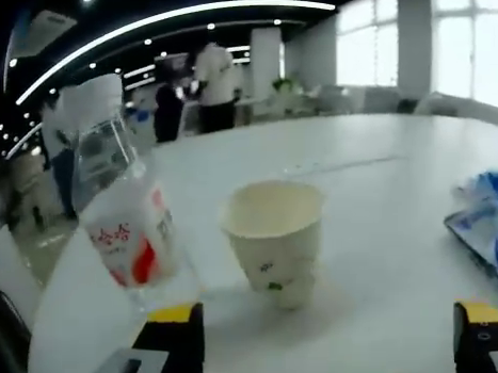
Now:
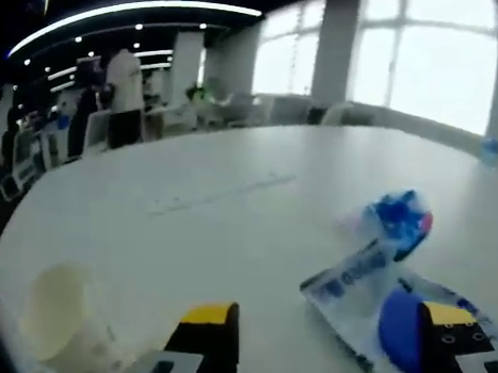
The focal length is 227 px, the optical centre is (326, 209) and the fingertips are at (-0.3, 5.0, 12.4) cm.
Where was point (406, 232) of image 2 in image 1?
out of view
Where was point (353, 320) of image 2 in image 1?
[480, 245]
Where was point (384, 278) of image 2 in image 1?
[495, 223]
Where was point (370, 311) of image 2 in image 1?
[489, 241]
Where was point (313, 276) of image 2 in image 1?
[452, 214]
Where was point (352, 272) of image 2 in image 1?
[475, 215]
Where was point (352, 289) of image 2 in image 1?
[476, 226]
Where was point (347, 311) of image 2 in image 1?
[475, 239]
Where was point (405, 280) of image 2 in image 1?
out of view
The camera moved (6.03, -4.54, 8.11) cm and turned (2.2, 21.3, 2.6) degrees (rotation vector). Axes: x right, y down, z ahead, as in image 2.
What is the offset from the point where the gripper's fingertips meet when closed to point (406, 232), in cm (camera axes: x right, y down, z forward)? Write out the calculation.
In image 1: out of view, so can't triangulate
Depth ≈ 28.7 cm
Right of the camera ≈ 10.6 cm
Down from the camera ≈ 3.1 cm
From the fingertips = (right, down, depth) - fingertips = (10.6, 3.1, 28.7) - (-0.3, 5.0, 12.4) = (10.9, -1.9, 16.3) cm
Would the fingertips close on that exact spot? no
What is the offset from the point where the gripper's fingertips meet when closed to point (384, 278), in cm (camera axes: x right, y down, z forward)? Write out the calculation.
In image 1: (495, 223)
Lens distortion: large, but it mostly cancels out here
Corrected for the turn = (495, 223) rotated by (-2.2, -21.3, -2.6) degrees = (389, 224)
Shift in y = 224 - 278 = -54 px
Pixels from centre = 224 - 209 = 15 px
Depth = (focal length · move down - pixels from centre · move ahead) / shift = (227 · (-4.54) - 15 · 8.11) / (-54) = (-1030.58 - 121.65) / (-54) = -1152.23 / (-54) = 21.3 cm
Right of the camera ≈ 5.7 cm
Down from the camera ≈ 6.9 cm
From the fingertips = (right, down, depth) - fingertips = (5.7, 6.9, 21.3) - (-0.3, 5.0, 12.4) = (6.0, 1.9, 8.9) cm
Would the fingertips close on that exact spot? no
